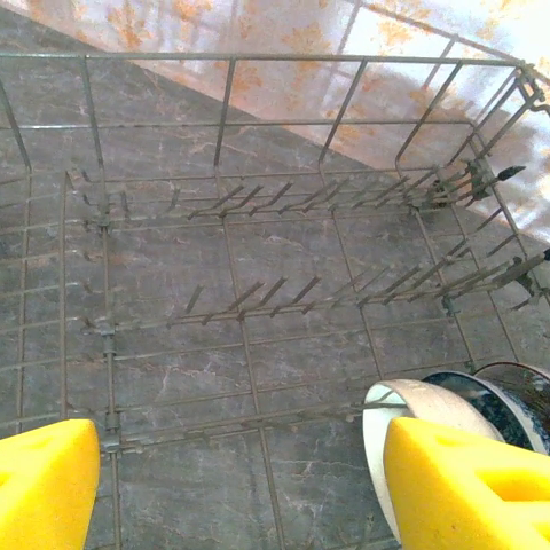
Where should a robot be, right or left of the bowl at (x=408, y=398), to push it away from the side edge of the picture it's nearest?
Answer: Right.
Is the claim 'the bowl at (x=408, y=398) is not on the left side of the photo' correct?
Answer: Yes.
